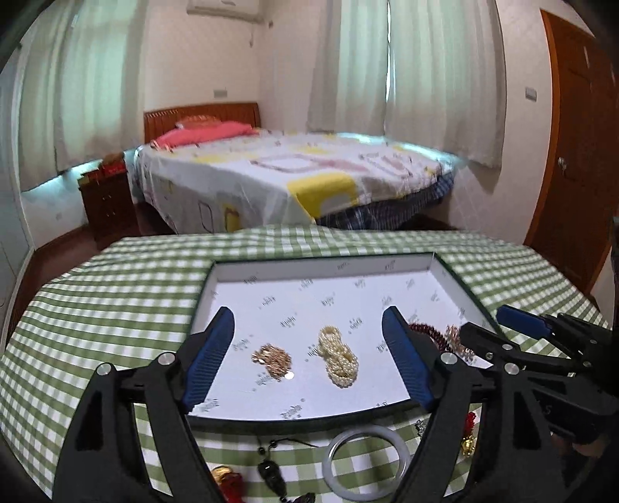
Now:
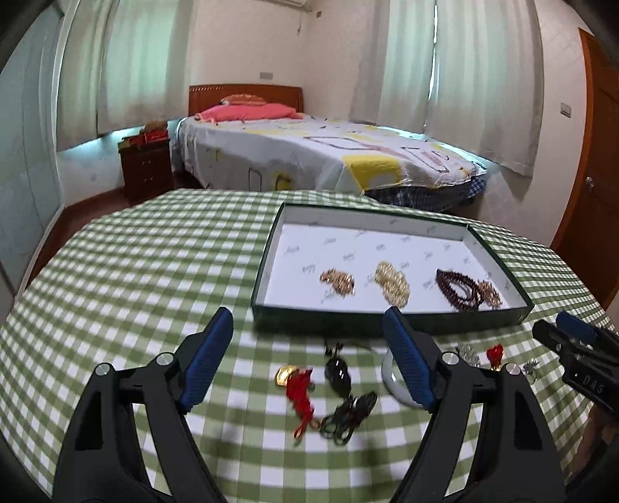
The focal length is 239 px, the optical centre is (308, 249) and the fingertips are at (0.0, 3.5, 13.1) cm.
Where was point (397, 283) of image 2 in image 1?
[341, 361]
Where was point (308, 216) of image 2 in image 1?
[243, 273]
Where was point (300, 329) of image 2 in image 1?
[231, 427]
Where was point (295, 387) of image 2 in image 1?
[227, 491]
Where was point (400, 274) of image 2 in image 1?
[344, 348]
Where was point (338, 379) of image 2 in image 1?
[270, 483]
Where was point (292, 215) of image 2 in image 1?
[224, 273]
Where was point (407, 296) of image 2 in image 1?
[353, 375]
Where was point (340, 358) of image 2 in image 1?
[272, 462]
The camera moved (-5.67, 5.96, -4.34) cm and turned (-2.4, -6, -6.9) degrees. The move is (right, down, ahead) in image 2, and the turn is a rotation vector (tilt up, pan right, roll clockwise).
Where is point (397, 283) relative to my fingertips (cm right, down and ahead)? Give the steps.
Same point in image 1: (341, 361)
Lens distortion: too large to triangulate
Depth ≈ 24.4 cm
Right of the camera ≈ 9.6 cm
Down from the camera ≈ 3.6 cm
From the fingertips = (right, down, depth) - fingertips = (9.6, 3.6, 24.4) - (0.0, 3.5, 13.1) = (9.6, 0.1, 11.3) cm
Is that point where the fingertips would close? no
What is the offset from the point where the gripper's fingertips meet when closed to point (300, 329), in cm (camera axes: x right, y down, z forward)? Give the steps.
Same point in image 1: (231, 427)
Lens distortion: too large to triangulate
Depth ≈ 19.5 cm
Right of the camera ≈ -0.8 cm
Down from the camera ≈ 6.8 cm
From the fingertips = (right, down, depth) - fingertips = (-0.8, 6.8, 19.5) - (0.0, 3.5, 13.1) = (-0.8, 3.3, 6.4) cm
Is that point where the fingertips would close? no
